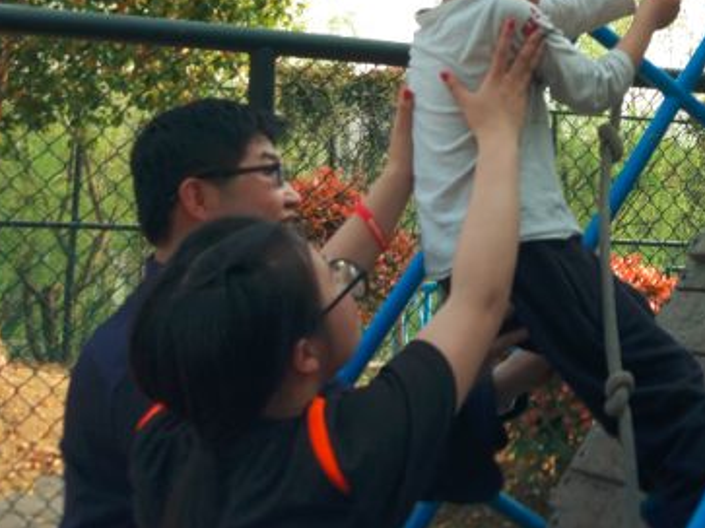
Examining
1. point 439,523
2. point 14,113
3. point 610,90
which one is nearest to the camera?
point 610,90

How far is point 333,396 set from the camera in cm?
186

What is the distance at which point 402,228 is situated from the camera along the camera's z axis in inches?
360

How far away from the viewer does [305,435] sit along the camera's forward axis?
181cm

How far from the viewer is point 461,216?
2.33 m

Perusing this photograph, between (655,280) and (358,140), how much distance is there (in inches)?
91.0

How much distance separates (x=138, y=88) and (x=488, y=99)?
6.56 metres

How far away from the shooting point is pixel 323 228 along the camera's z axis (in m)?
7.25

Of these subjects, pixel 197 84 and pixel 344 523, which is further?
pixel 197 84

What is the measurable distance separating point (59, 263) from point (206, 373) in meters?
7.51

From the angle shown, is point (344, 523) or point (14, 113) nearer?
point (344, 523)

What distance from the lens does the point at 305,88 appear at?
557 cm

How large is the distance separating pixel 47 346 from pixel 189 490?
7.50 m

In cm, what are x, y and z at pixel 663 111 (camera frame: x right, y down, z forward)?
(69, -34, 317)

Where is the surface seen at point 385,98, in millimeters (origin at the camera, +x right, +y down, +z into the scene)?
(135, -672, 5905)

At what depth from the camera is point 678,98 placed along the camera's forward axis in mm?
3162

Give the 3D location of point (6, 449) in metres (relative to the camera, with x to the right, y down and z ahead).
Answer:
(-1.83, 0.99, 8.21)

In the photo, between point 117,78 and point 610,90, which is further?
point 117,78

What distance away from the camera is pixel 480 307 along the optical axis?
193 centimetres

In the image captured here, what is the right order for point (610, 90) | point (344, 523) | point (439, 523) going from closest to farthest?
point (344, 523) < point (610, 90) < point (439, 523)

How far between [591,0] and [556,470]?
206 inches

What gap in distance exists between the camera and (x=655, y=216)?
8881mm

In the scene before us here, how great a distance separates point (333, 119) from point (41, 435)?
11.3 feet
